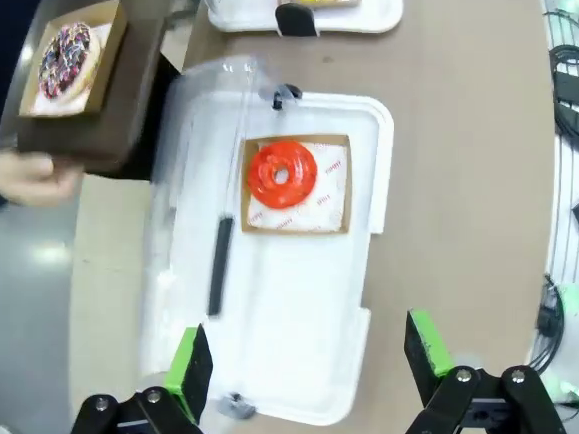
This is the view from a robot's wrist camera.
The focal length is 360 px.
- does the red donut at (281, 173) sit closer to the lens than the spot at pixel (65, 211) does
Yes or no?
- Yes
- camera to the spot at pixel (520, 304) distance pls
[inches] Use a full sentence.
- The spot at pixel (520, 304) appears at a camera distance of 16.8in.
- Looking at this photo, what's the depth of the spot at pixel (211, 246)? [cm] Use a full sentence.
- In camera coordinates, the spot at pixel (211, 246) has a depth of 31.3cm.
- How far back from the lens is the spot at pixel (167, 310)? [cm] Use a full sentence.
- The spot at pixel (167, 310) has a depth from the camera of 33.7cm.
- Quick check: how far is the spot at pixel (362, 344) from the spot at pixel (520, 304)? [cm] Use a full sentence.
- As the crow flies, the spot at pixel (362, 344) to the spot at pixel (520, 304) is 23.4cm.
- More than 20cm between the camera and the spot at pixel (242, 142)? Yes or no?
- Yes
